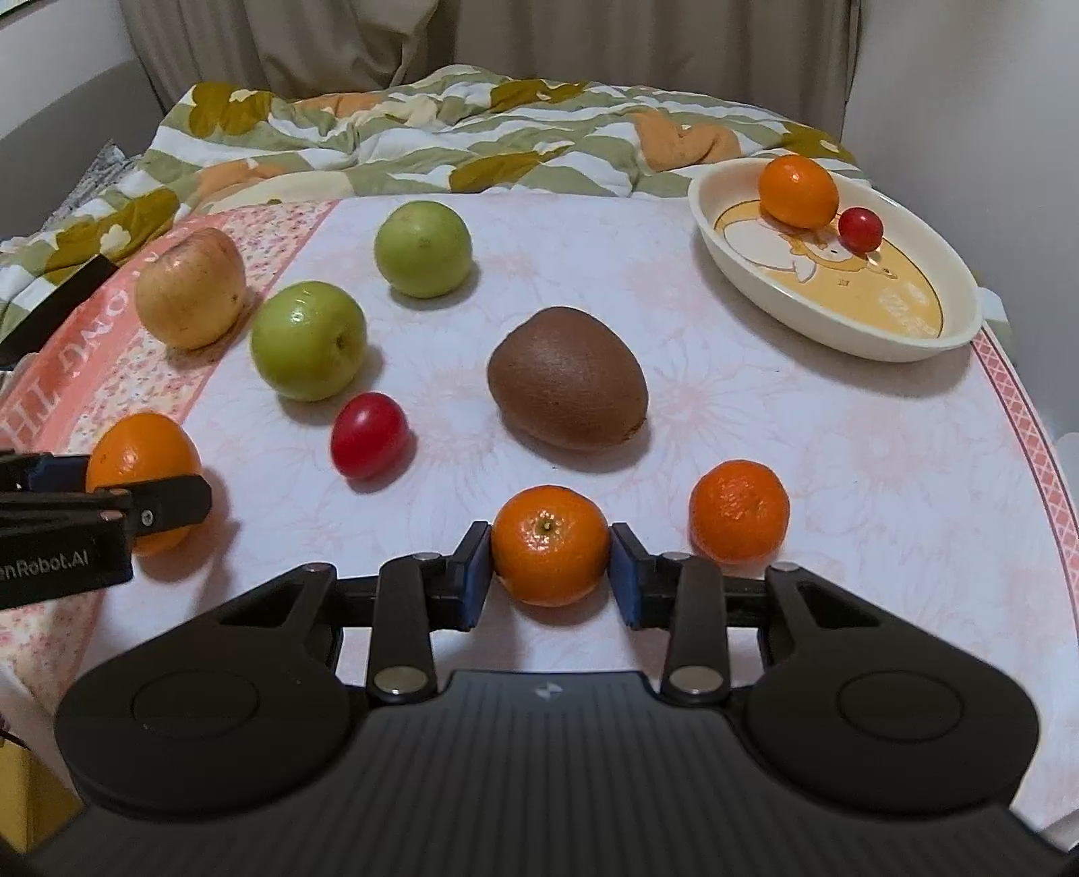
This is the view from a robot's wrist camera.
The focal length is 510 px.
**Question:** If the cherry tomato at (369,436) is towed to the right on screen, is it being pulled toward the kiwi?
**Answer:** yes

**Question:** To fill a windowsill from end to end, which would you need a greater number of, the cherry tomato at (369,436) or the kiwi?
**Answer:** the cherry tomato

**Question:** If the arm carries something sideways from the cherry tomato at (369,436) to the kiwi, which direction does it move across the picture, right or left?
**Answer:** right

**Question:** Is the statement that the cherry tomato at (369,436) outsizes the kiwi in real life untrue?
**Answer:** yes

